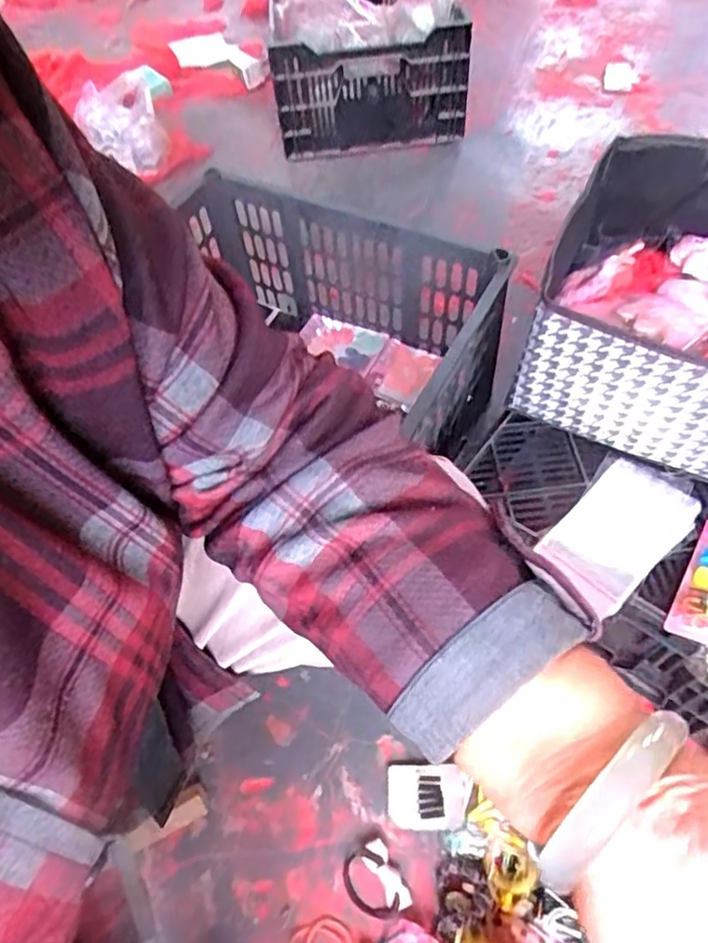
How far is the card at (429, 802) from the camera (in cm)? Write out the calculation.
Edge pixels: (387, 797), (470, 797)
Physical span ≈ 9.0 cm
Span in pixels = 470 - 387 = 83 px
Focal length ≈ 630 px
Distance = focal length × physical span / span in pixels = 630 × 9.0 / 83 = 68.3 cm
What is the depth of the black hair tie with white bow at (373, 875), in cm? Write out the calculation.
Edge pixels: (358, 842), (396, 915)
Physical span ≈ 8.5 cm
Span in pixels = √((396 - 358)² + (915 - 842)²) = 82 px
Distance = focal length × physical span / span in pixels = 630 × 8.5 / 82 = 65.3 cm
